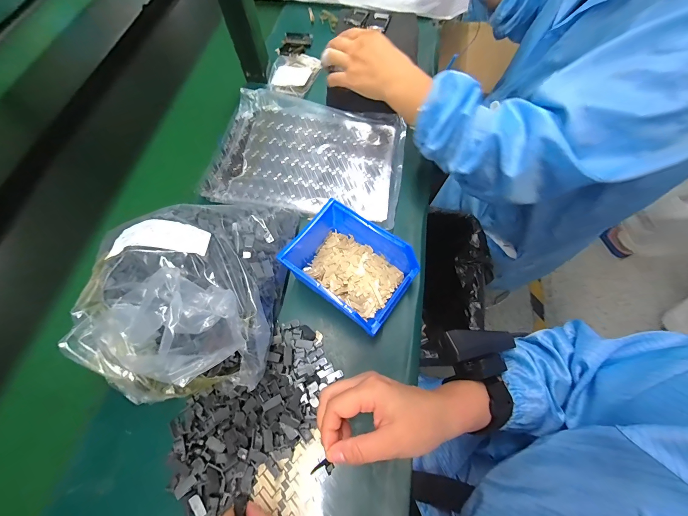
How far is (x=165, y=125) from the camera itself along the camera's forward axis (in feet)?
1.840

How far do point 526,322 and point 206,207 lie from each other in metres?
1.188

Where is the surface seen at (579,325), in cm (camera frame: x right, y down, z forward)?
(25.5, 7.3, 32.2)

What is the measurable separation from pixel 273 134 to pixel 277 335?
1.094 feet

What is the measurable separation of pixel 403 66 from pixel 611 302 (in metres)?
1.286

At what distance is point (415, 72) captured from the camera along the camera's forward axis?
40.6 cm

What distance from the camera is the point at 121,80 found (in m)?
0.657

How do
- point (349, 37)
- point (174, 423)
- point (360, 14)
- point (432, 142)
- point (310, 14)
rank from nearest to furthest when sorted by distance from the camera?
point (174, 423)
point (432, 142)
point (349, 37)
point (360, 14)
point (310, 14)

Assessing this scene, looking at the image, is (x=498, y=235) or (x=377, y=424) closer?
(x=377, y=424)

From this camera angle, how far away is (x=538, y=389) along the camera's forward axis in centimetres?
27.5

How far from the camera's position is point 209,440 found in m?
0.318

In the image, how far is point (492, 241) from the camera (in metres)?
0.642

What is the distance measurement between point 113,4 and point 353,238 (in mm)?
1529

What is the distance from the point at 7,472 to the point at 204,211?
372 mm

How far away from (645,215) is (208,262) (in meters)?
1.409

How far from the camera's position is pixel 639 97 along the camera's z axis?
0.280 meters

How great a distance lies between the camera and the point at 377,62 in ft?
1.344

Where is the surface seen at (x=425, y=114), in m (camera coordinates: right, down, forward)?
(0.102, -0.181, 0.374)

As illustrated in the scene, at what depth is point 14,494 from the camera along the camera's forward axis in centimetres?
33.8

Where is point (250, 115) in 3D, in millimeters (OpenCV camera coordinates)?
(-164, -249, 518)

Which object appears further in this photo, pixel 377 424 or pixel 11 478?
pixel 11 478

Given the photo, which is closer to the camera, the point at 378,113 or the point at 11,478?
the point at 11,478

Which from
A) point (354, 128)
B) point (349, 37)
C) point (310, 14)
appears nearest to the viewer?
point (349, 37)
